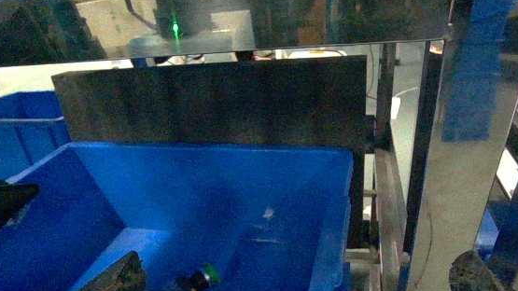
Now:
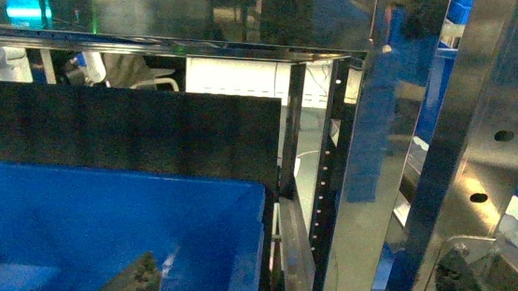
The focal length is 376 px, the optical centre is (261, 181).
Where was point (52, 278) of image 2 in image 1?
[168, 240]
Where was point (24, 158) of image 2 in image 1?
[130, 137]
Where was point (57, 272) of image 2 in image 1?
[171, 235]
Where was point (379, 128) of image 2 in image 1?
[465, 119]
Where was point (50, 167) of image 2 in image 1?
[152, 145]
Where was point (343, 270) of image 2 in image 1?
[430, 261]
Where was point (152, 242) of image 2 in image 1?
[246, 208]
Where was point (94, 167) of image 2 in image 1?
[188, 142]
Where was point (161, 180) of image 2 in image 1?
[248, 152]
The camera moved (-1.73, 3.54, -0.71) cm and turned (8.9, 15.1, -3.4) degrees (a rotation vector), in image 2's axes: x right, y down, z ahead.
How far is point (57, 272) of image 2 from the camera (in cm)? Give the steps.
Same point in image 1: (171, 235)
Lens distortion: small
Corrected for the turn = (171, 235) rotated by (-8.9, -15.1, 3.4) degrees = (45, 297)
Shift in y = 297 - 272 = 25 px
Pixels from centre = 297 - 181 = 116 px
Depth = (focal length · move down - pixels from centre · move ahead) / shift = (376 · 3.54 - 116 · (-0.71)) / 25 = (1331.04 - (-82.36)) / 25 = 1413.4 / 25 = 56.5 cm
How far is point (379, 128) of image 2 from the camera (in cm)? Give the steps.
Same point in image 1: (465, 119)
Lens distortion: small
Corrected for the turn = (465, 119) rotated by (-8.9, -15.1, 3.4) degrees = (350, 189)
Shift in y = 189 - 128 = 61 px
Pixels from centre = 189 - 181 = 8 px
Depth = (focal length · move down - pixels from centre · move ahead) / shift = (376 · 3.54 - 8 · (-0.71)) / 61 = (1331.04 - (-5.68)) / 61 = 1336.72 / 61 = 21.9 cm
